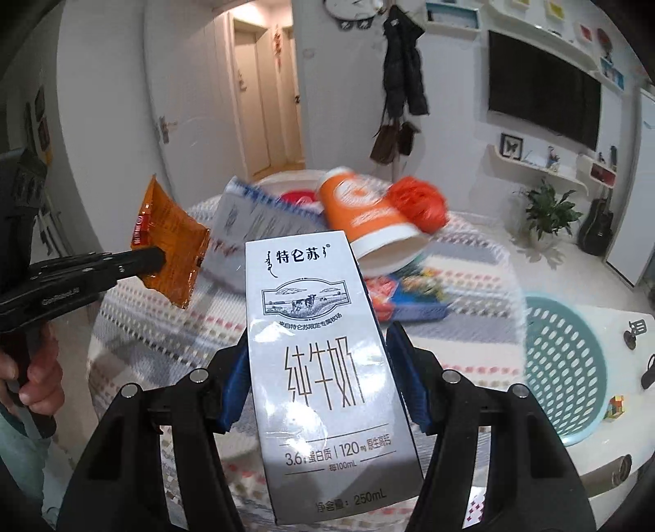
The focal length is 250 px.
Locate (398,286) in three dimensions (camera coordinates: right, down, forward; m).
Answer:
(0.066, 0.019, 0.227)

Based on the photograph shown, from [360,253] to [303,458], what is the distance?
0.156m

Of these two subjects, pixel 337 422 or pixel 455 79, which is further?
pixel 455 79

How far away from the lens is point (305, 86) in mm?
1512

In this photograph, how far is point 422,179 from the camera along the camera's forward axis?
170.9cm

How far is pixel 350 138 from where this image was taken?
168.6 centimetres

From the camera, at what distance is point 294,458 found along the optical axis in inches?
2.57

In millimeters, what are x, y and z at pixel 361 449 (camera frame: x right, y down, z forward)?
(12, 61, 68)

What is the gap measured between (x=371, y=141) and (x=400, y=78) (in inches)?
26.41

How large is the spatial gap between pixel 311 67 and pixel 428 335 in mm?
1912

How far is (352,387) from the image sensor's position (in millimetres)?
83

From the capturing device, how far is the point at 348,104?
60.17 inches

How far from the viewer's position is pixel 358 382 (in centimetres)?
8.4

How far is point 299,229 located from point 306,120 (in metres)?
1.796

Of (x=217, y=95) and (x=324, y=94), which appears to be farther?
(x=217, y=95)

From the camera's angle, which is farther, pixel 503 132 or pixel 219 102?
pixel 219 102

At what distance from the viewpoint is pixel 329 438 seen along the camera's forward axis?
7.0cm

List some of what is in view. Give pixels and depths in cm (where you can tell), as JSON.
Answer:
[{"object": "crumpled red-orange bag", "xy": [422, 205], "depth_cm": 31.4}, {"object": "pale blue perforated basket", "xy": [561, 360]}, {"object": "grey milk carton", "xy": [324, 368], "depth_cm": 8.7}]
